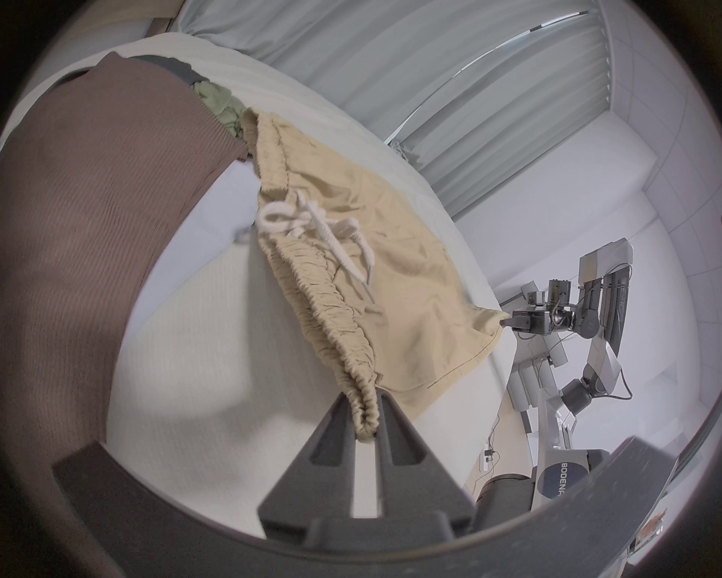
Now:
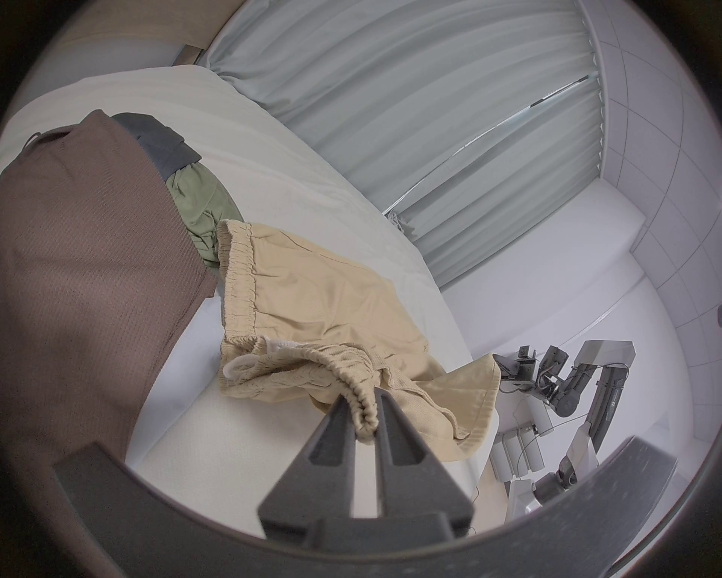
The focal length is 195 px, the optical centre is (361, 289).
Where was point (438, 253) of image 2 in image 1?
[445, 182]
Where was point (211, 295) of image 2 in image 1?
[243, 158]
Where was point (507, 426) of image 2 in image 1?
[523, 357]
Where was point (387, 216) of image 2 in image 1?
[390, 145]
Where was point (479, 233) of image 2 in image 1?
[487, 159]
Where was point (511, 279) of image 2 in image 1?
[523, 207]
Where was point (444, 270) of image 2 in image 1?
[452, 200]
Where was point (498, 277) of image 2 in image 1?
[509, 206]
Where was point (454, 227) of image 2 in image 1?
[461, 153]
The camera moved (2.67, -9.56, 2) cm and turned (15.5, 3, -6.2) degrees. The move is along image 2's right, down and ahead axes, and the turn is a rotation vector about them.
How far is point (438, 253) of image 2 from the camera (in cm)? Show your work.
Match in image 1: (445, 182)
Lens distortion: too large to triangulate
Estimated depth ≈ 178.9 cm
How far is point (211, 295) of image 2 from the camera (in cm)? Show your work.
Match in image 1: (243, 158)
Lens distortion: too large to triangulate
Estimated depth ≈ 14.4 cm
